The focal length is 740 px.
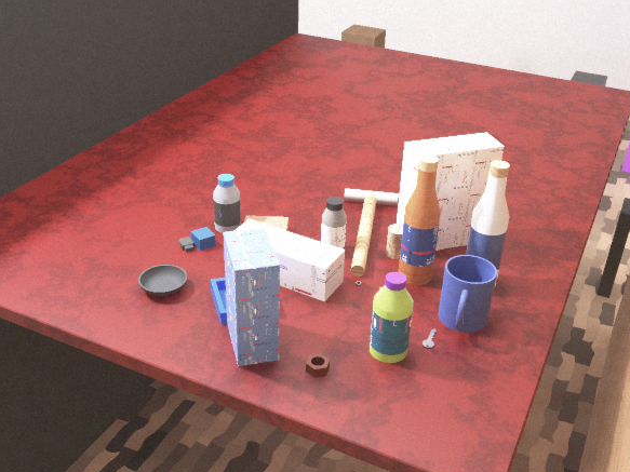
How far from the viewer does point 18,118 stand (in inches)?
59.40

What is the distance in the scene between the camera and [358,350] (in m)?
1.15

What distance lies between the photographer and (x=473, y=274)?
4.011 ft

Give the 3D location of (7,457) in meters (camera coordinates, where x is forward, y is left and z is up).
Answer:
(1.741, 0.728, -0.523)

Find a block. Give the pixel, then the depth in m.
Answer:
(203, 239), 1.362 m

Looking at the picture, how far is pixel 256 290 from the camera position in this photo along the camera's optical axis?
104.1 centimetres

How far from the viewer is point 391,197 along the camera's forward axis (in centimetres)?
152.0

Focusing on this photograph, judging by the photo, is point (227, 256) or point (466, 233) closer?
point (227, 256)

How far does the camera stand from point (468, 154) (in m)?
1.30

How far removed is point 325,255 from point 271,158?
52.3 centimetres

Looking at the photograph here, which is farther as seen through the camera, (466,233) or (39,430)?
(39,430)

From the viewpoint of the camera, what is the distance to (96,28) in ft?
5.41

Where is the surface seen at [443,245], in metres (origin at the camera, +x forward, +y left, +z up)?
(1.395, -0.242, -0.018)

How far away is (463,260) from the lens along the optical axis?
3.975ft

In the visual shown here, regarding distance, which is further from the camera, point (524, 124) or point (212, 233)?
point (524, 124)

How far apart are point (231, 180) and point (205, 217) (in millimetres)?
128

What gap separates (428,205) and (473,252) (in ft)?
0.39

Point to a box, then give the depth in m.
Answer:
[252,296], 1.045 m

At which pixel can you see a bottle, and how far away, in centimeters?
(334, 223), 132.7 centimeters

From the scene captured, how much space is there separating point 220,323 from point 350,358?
21.9 cm
